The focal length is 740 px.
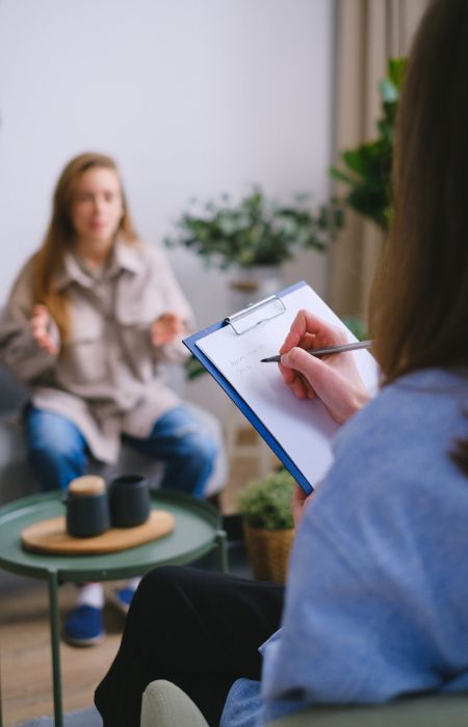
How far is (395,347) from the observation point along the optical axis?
1.76ft

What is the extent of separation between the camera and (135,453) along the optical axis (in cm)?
229

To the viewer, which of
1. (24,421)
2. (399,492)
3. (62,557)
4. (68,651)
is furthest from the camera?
(24,421)

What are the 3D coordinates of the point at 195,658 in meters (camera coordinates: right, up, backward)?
(-0.05, -0.35, -0.86)

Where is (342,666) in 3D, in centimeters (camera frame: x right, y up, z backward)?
(7, -19, -47)

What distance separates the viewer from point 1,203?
9.05 ft

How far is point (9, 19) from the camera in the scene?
2.66m

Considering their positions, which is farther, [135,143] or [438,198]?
[135,143]

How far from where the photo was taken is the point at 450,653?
0.49 m

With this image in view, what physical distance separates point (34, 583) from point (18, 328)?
0.76m

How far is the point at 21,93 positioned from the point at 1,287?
0.72m

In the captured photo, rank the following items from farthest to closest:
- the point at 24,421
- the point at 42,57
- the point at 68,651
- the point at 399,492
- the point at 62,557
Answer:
the point at 42,57, the point at 24,421, the point at 68,651, the point at 62,557, the point at 399,492

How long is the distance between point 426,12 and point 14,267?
2500mm

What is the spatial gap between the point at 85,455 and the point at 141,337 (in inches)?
16.6

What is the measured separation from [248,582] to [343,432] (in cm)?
50

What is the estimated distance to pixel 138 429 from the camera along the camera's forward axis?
225 centimetres

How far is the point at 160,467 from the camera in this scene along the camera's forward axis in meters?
2.31

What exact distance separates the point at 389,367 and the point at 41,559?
106 cm

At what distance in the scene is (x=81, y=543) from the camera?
1446mm

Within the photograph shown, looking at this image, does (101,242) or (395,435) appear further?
(101,242)

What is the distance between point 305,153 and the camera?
3.49 m

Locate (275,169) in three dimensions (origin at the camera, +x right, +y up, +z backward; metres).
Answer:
(0.19, 0.91, -3.44)
